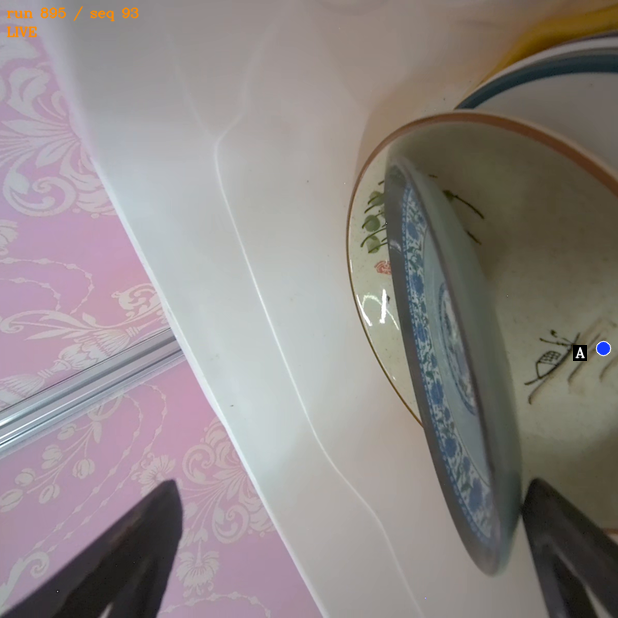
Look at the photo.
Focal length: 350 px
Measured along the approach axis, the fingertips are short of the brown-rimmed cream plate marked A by 43 millimetres.
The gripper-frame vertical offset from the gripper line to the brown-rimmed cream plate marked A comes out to 16 millimetres up.
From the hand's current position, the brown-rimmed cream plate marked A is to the right.
